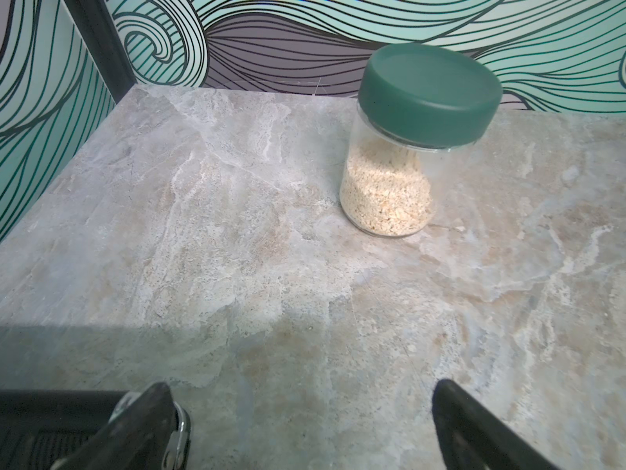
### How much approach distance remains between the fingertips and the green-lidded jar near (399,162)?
The green-lidded jar near (399,162) lies ahead of the gripper tips, along the gripper axis, by 11.1 cm.

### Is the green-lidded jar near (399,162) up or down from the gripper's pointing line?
To aim directly at the green-lidded jar near (399,162), the end effector must shift, in its own frame, up.

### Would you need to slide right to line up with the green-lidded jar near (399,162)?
Yes

